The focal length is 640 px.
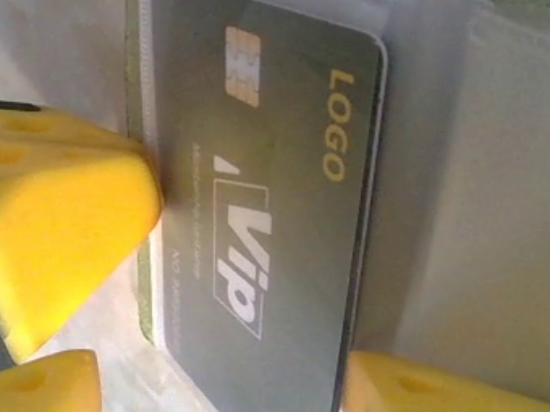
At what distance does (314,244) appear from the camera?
96 millimetres

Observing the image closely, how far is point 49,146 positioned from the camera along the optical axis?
0.118 meters

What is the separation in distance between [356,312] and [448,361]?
0.015m

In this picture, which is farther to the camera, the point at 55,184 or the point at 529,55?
the point at 55,184

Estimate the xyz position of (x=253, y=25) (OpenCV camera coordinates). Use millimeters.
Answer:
(-3, -26, 91)

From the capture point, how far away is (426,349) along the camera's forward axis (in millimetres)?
90

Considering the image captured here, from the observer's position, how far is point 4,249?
10.1cm

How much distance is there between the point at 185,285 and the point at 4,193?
4.3cm

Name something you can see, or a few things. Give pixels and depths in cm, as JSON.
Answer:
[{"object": "dark card", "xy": [269, 217], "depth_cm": 10.1}]

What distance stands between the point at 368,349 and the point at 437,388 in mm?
17

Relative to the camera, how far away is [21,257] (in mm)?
104

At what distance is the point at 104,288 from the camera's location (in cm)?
17.8

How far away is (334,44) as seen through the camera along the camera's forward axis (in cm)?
8.1

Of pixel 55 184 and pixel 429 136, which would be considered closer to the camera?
pixel 429 136

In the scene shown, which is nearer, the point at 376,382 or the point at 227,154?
the point at 376,382

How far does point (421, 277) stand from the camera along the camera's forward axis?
0.086 meters

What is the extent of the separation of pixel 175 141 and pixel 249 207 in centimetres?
2.2

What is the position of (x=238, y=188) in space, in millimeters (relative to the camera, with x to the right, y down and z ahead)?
(-6, -3, 105)
